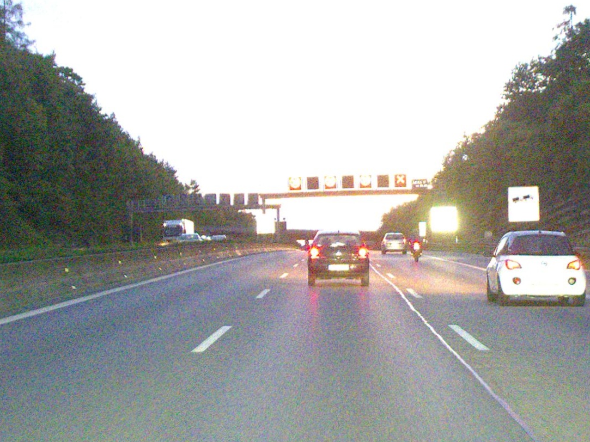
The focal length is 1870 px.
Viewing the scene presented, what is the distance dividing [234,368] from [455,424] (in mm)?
5655

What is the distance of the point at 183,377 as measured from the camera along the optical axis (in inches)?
734

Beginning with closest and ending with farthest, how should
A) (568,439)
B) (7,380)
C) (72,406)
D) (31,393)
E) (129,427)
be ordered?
1. (568,439)
2. (129,427)
3. (72,406)
4. (31,393)
5. (7,380)

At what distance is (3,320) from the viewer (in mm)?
29620

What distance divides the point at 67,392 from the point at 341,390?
249 cm

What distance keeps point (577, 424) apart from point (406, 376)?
467 centimetres

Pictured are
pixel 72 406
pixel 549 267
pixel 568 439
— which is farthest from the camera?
pixel 549 267

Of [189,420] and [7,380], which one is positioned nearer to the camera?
[189,420]

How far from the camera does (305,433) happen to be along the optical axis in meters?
13.7

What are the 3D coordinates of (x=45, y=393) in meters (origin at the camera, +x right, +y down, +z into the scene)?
(-2.26, 1.55, 16.99)

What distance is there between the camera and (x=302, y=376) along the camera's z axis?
18.7 metres

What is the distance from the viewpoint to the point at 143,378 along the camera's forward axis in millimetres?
18576

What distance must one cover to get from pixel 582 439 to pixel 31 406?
492 centimetres

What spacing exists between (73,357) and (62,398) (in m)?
5.09

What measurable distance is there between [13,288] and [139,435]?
20660mm

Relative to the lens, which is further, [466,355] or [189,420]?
[466,355]

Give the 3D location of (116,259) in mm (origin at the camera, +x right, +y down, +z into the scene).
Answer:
(-4666, 1012, 49107)

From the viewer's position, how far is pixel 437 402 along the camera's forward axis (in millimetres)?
15910

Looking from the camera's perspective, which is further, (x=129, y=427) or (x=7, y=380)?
(x=7, y=380)

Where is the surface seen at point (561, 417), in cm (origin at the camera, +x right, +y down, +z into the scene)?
(211, 155, 1470)

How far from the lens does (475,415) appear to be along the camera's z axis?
14914 millimetres

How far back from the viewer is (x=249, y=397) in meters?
16.5

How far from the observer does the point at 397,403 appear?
15876 mm
